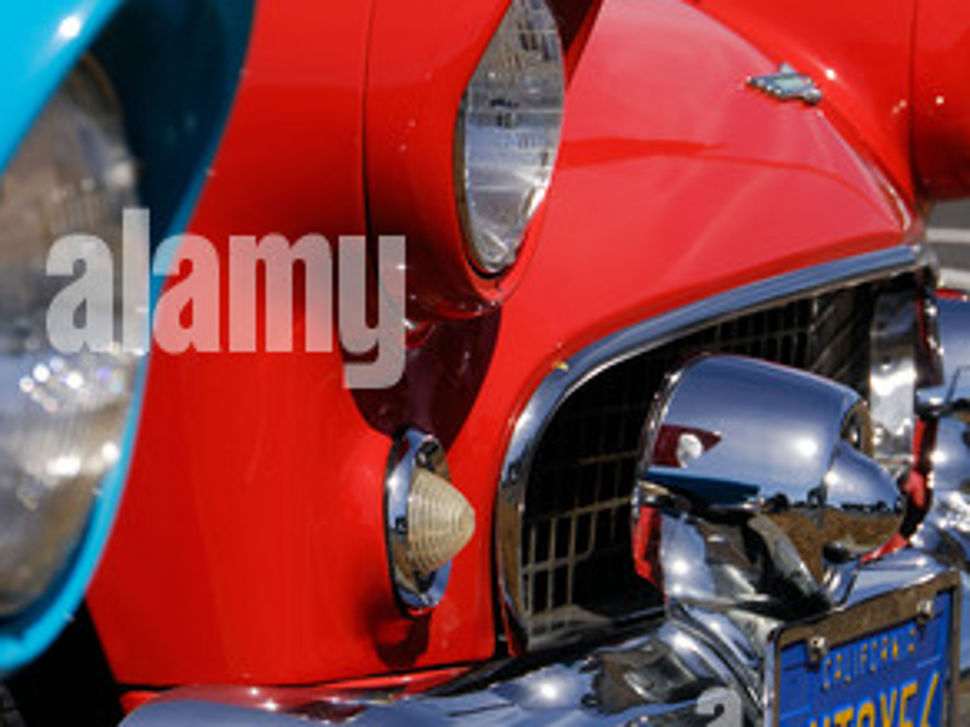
The license plate @ (868,698) and the round headlight lens @ (14,373): distance, in centimeters? Answer: 79
The chrome turn signal housing @ (423,522) and point (858,247): distance, in centimeters? Answer: 45
Point (579,210) and point (284,625): distance, in centimeters? Answer: 32
Which of the chrome turn signal housing and the round headlight lens @ (14,373) is at the greater distance from the camera? Answer: chrome turn signal housing
Depth-wise, how much farther is point (858,247) than point (284,625), in centimeters? Answer: 37
